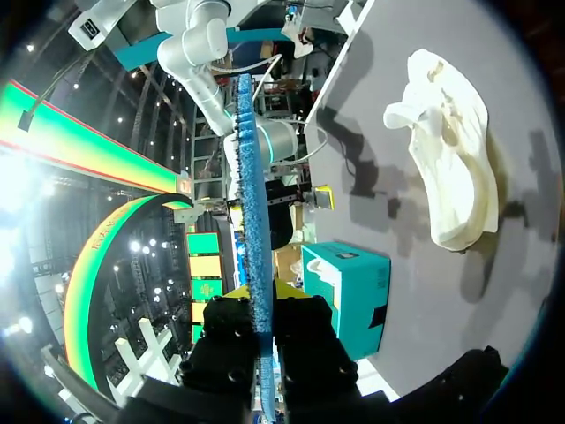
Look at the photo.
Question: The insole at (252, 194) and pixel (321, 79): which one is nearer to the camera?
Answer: the insole at (252, 194)

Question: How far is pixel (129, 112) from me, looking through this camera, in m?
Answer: about 4.048 m

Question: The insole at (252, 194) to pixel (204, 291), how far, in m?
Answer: about 8.574 m

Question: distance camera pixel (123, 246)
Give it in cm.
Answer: about 415.8 cm

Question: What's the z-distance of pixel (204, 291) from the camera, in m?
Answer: about 7.225 m

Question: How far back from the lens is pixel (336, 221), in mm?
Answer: about 696 mm

